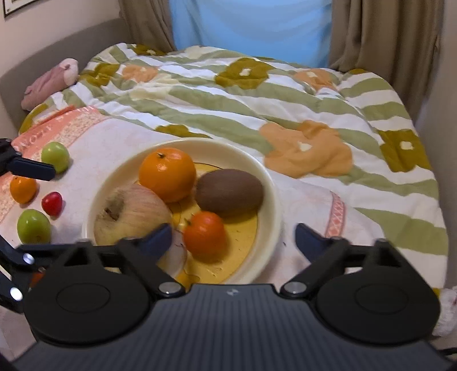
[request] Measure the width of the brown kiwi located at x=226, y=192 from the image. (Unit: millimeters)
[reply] 45
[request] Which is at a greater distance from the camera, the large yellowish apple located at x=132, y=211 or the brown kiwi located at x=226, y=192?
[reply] brown kiwi
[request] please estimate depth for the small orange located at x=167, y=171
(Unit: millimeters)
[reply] 199
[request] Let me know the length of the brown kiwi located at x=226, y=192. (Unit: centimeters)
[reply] 6.4
